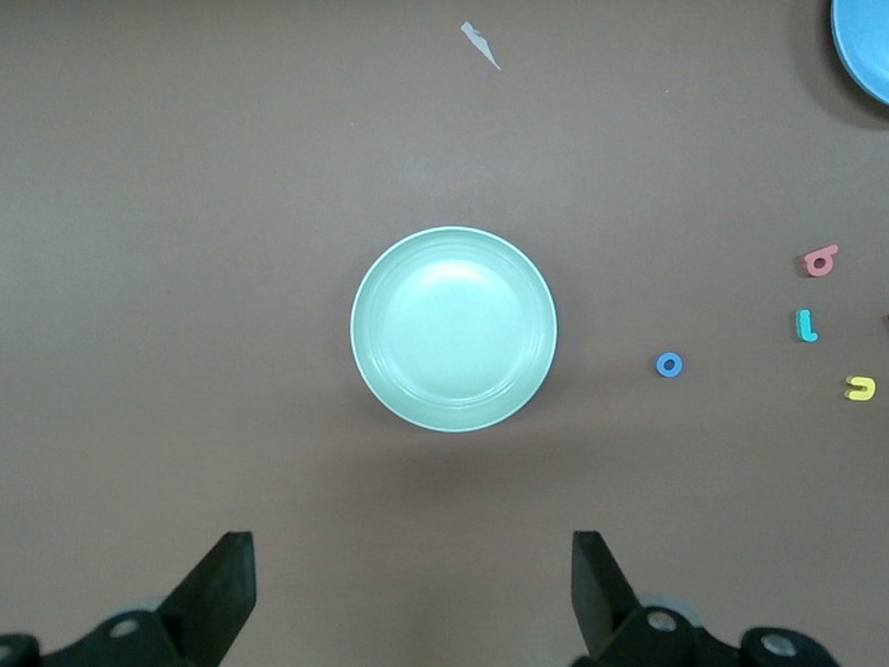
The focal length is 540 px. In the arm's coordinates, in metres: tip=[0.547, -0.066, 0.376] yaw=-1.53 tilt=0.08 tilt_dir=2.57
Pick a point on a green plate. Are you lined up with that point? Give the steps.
Green plate: pixel (454, 330)
Spot straight below the gripper: (456, 343)
Gap right in the picture ≈ -0.001 m
Gap up in the picture ≈ 0.014 m
Picture right, in the arm's axes = (cos(yaw), sin(yaw)) = (cos(-1.53), sin(-1.53)) = (0.041, -0.999)
Picture up, in the arm's axes = (-sin(yaw), cos(yaw)) = (0.999, 0.041)
Move = gap right × picture right + gap up × picture up = -0.001 × (0.041, -0.999) + 0.014 × (0.999, 0.041) = (0.014, 0.002) m
New position = tip + move = (0.547, -0.066) + (0.014, 0.002) = (0.561, -0.064) m
Length of the move = √(0.014² + 0.002²) = 0.014 m
Lined up (within 0.02 m)? 0.014 < 0.02, so yes
